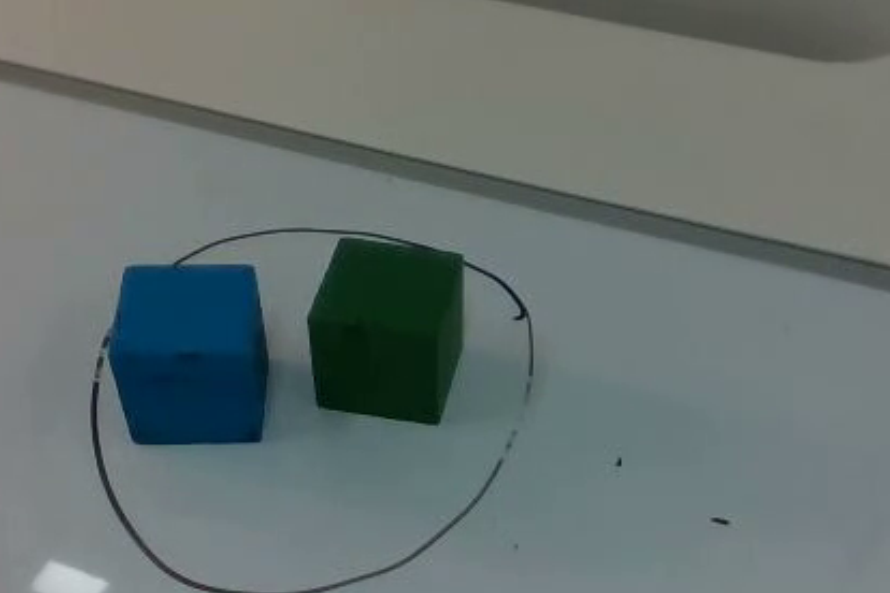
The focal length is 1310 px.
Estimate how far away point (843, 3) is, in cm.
71.4
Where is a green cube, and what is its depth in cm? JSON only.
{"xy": [388, 329], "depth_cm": 47.3}
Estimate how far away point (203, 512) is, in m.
0.48
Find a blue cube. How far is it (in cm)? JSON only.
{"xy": [192, 355], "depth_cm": 46.4}
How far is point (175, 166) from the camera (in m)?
0.63
